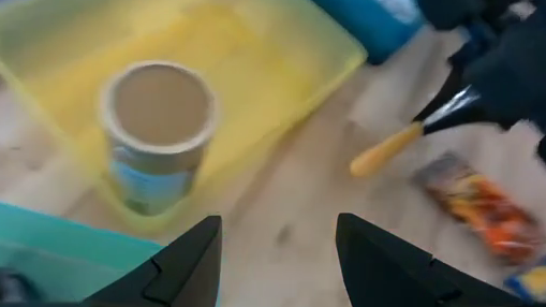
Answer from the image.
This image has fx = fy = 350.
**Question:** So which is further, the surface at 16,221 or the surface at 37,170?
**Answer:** the surface at 37,170

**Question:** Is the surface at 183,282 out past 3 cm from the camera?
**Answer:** yes

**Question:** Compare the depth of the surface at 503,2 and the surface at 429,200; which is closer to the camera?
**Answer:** the surface at 503,2

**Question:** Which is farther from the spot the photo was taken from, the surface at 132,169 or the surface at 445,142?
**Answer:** the surface at 445,142

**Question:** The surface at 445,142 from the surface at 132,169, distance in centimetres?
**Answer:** 35.3 cm

